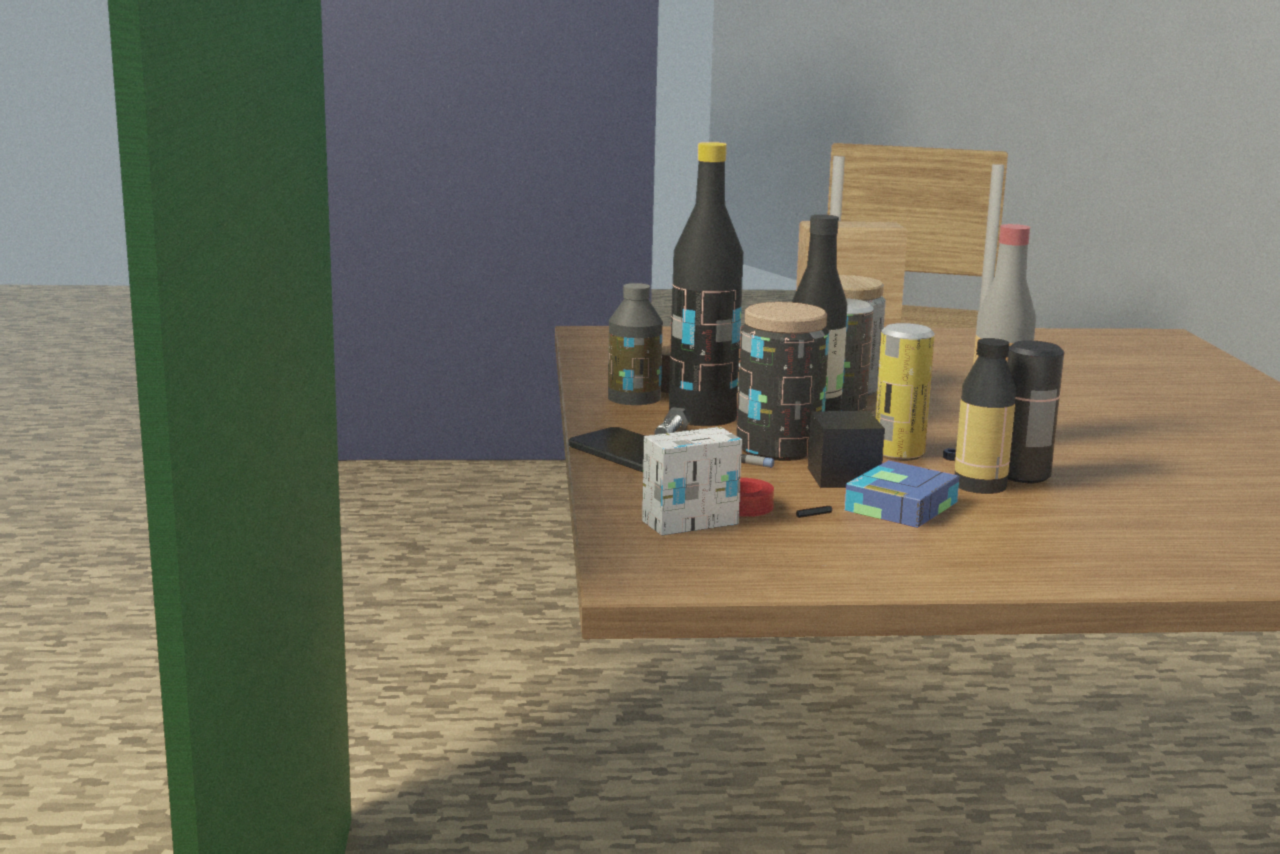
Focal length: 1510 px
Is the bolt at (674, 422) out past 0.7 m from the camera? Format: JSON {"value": true}
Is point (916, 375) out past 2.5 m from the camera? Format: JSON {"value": false}
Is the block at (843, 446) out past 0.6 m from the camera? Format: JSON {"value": true}
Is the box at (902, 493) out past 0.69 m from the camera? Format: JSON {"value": true}
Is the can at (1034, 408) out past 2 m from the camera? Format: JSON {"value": false}
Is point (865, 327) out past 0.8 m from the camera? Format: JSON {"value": true}
